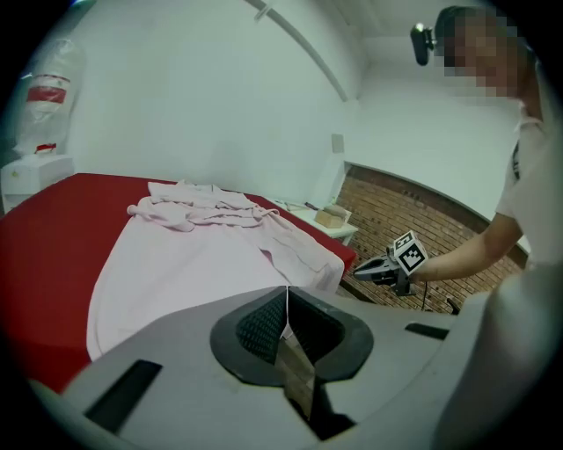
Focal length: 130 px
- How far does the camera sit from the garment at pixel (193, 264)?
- 7.3 inches, roughly.
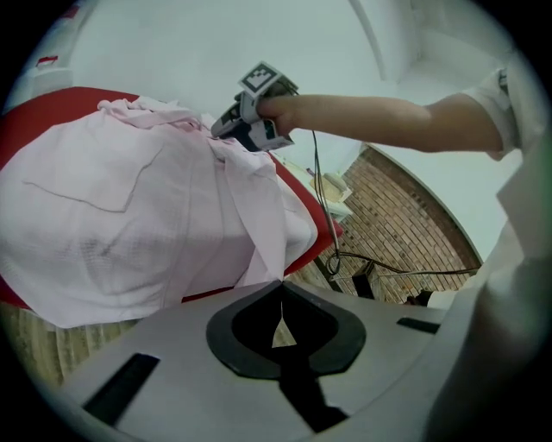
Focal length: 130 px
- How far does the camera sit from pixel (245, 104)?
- 7.0 inches, roughly.
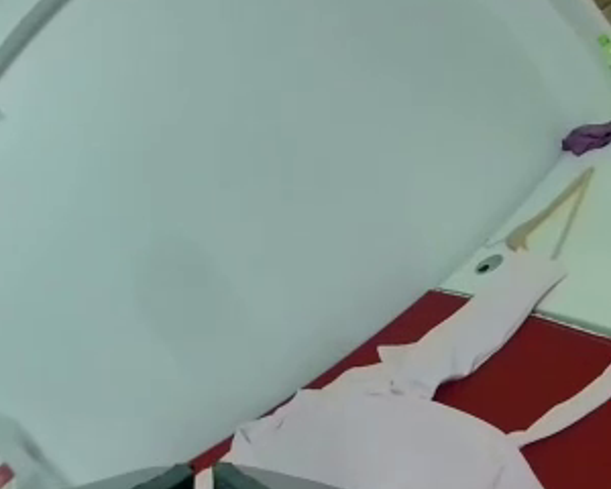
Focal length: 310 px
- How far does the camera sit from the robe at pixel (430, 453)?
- 12.9 inches, roughly.
